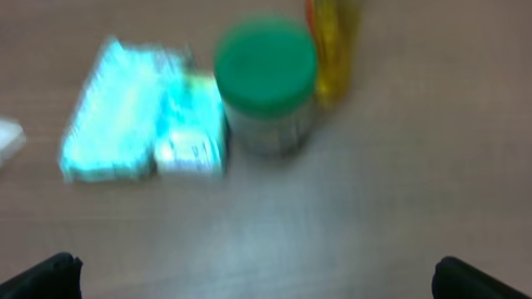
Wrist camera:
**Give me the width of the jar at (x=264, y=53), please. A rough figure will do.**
Roughly 6 cm

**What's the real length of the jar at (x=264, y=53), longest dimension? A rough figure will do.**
Roughly 10 cm

